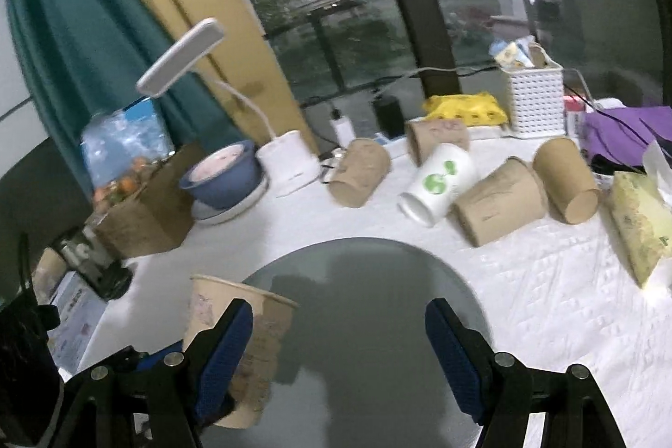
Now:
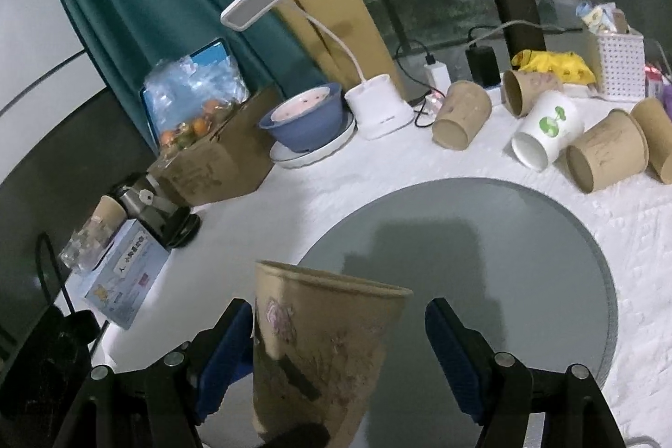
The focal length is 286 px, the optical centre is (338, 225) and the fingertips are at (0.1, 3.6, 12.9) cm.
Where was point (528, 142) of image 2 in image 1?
[415, 201]
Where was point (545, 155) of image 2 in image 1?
[430, 213]
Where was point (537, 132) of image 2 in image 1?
[421, 191]
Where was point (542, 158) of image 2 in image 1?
[429, 215]
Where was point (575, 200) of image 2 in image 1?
[461, 256]
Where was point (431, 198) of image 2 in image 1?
[321, 258]
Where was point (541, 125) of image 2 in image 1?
[426, 183]
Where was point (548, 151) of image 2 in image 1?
[433, 208]
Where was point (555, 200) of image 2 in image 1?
[438, 258]
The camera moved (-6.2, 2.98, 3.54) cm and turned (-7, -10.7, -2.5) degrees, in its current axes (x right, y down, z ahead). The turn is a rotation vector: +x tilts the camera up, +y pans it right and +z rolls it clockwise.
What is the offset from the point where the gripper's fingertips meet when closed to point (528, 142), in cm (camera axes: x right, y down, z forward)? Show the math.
Same point in image 1: (415, 201)
Lens distortion: too large to triangulate
Depth ≈ 24.6 cm
Right of the camera ≈ 20.2 cm
Down from the camera ≈ -8.8 cm
Offset = (right, down, depth) − fingertips = (20.2, -8.8, 24.6) − (0.1, 3.6, 12.9) = (20.1, -12.4, 11.7) cm
Between the fingers? no
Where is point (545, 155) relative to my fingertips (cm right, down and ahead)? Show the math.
Same point in image 1: (430, 213)
Lens distortion: too large to triangulate
Depth ≈ 23.2 cm
Right of the camera ≈ 21.4 cm
Down from the camera ≈ -7.2 cm
Offset = (right, down, depth) − fingertips = (21.4, -7.2, 23.2) − (0.1, 3.6, 12.9) = (21.3, -10.8, 10.3) cm
Between the fingers? no
